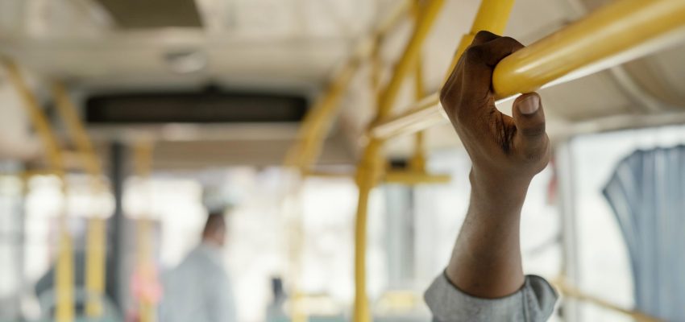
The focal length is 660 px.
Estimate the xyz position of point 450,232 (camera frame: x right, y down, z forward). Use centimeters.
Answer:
(76, 50, 462)

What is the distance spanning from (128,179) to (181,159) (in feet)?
1.59

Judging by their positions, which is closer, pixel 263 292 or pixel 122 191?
pixel 122 191

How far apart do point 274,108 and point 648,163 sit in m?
2.88

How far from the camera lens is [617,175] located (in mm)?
2133

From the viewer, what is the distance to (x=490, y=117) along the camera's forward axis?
0.69 m

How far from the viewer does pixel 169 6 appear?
249 centimetres

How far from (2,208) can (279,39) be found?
3.34 metres

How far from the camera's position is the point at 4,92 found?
432 centimetres

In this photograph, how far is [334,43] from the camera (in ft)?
11.1

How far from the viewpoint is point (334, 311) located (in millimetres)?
4820

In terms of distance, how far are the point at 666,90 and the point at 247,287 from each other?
772 centimetres

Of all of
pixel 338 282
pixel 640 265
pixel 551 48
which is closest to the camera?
pixel 551 48

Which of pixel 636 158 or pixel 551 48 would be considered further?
pixel 636 158

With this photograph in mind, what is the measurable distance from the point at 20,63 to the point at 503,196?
3.84 m

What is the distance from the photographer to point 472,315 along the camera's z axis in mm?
879

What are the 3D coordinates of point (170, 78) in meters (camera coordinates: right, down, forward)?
(-1.18, -0.57, 4.51)

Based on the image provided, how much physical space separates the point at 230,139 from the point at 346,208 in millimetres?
2359

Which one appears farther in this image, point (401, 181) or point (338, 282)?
point (338, 282)

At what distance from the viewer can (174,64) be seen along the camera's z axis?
3797 mm

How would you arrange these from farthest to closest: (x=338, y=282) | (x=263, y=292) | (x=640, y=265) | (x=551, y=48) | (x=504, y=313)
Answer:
1. (x=263, y=292)
2. (x=338, y=282)
3. (x=640, y=265)
4. (x=504, y=313)
5. (x=551, y=48)

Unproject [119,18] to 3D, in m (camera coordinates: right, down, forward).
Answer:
(-0.92, -0.59, 2.71)

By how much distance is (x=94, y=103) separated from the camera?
183 inches
